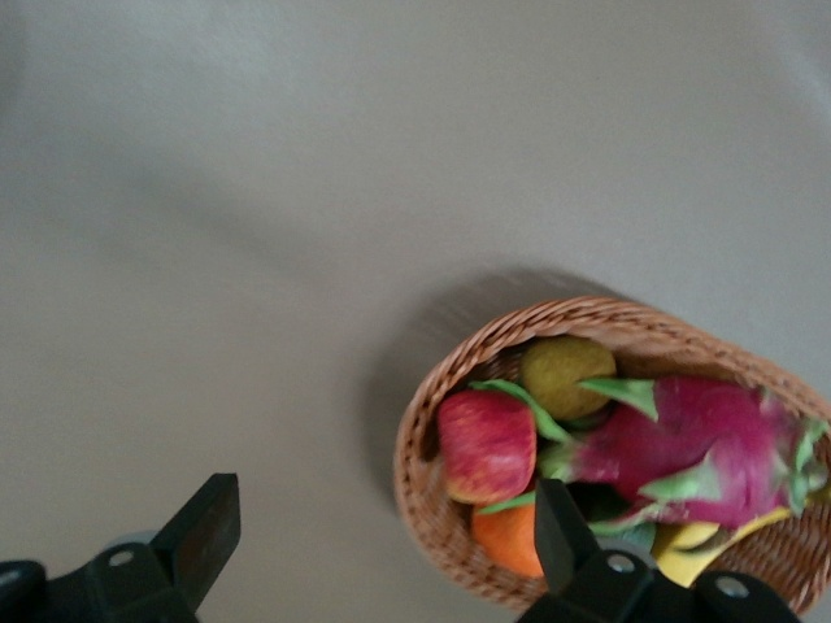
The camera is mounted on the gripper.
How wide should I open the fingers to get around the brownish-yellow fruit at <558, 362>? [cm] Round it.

roughly 6 cm

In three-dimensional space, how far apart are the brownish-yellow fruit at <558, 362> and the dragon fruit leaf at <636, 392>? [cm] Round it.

They're about 5 cm apart.

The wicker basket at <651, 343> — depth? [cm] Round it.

I'd estimate 34 cm.

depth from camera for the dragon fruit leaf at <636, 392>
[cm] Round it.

It's about 32 cm away.

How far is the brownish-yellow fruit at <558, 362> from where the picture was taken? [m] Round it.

The depth is 0.33 m.

